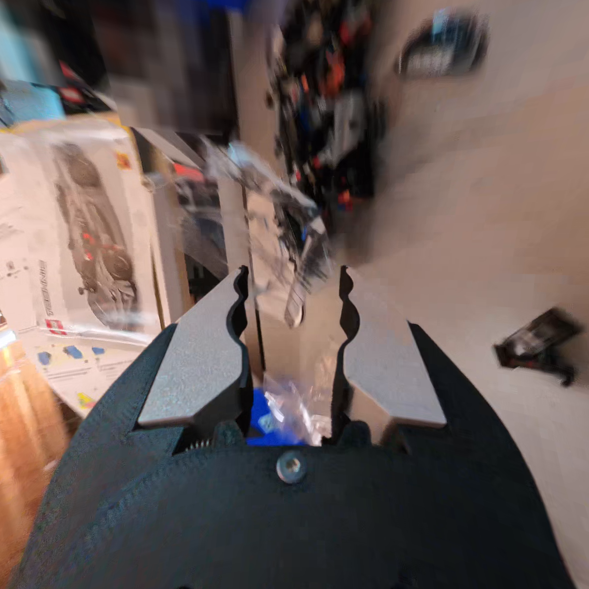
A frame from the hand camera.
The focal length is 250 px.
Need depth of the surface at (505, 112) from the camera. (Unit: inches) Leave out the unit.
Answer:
6
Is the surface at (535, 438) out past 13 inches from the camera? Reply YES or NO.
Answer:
NO
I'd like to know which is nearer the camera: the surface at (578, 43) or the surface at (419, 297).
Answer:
surface at (578, 43)
